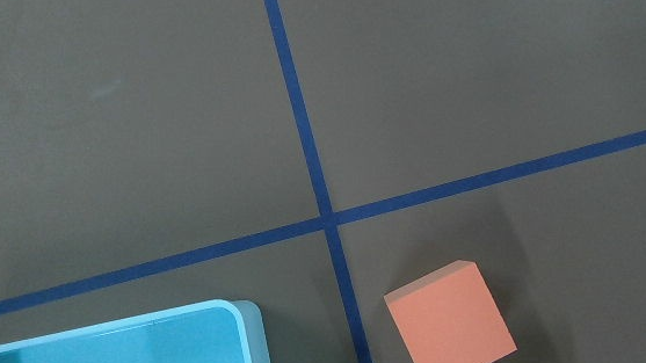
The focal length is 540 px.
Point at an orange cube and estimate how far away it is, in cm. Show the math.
Location: (450, 324)
Edge pixels: (406, 344), (495, 301)
Size in the image = √((495 − 406)² + (344 − 301)²) = 99 px
Physical size ≈ 6.3 cm
Distance from the camera = focal length × physical size / size in the image = 540 × 6.3 / 99 = 34.4 cm
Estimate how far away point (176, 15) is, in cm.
42.5
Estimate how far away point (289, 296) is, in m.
0.404
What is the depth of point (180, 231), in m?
0.410
